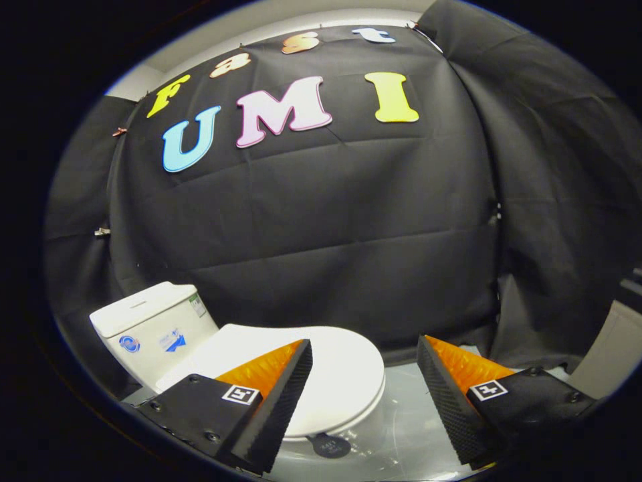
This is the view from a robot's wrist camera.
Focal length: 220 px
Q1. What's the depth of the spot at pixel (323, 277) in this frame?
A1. Approximately 73.8 centimeters.

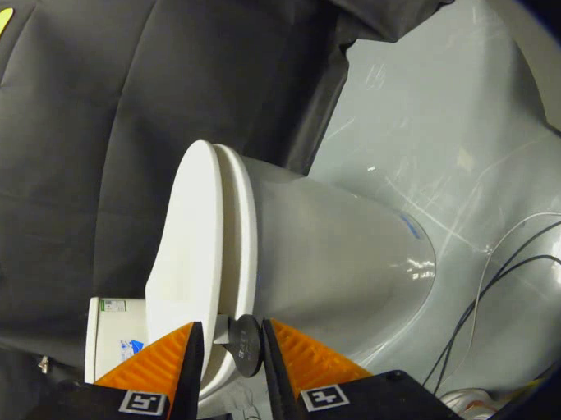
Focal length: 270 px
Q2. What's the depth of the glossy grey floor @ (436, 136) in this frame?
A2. Approximately 42.5 centimeters.

